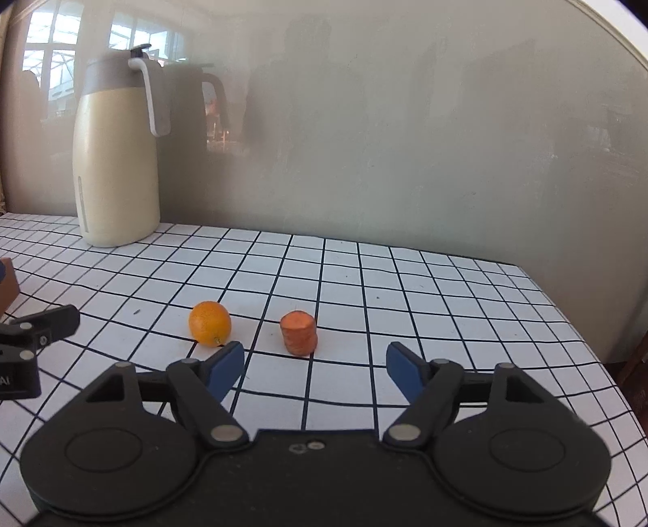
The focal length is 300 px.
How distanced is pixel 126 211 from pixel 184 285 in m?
0.155

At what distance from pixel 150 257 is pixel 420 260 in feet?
1.173

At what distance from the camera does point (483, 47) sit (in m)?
0.299

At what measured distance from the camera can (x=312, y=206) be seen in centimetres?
44.4

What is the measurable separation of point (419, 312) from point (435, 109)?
29.0 cm

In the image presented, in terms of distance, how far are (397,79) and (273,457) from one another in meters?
0.444

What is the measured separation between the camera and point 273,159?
0.415 m

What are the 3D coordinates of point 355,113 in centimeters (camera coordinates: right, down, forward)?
(5.5, -22.5, 37.6)

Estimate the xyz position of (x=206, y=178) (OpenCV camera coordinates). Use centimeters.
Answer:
(-17.1, -15.2, 43.3)

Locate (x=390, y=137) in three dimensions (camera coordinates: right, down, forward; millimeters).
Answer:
(105, -196, 387)

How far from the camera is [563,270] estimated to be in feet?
1.469

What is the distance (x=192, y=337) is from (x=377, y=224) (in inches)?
12.59

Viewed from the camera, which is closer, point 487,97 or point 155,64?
point 155,64

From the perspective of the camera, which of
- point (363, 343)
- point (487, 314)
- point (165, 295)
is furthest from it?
point (487, 314)

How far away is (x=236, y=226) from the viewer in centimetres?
46.6

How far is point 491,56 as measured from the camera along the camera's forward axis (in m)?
0.304

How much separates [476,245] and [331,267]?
10.47 inches

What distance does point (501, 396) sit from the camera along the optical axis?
65 mm

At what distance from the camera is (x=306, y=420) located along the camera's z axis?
0.579 feet

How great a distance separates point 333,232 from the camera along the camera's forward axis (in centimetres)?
46.1

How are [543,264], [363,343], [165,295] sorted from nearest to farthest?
[363,343], [165,295], [543,264]

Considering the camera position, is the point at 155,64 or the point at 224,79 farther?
the point at 224,79

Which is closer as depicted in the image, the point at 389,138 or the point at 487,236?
the point at 389,138
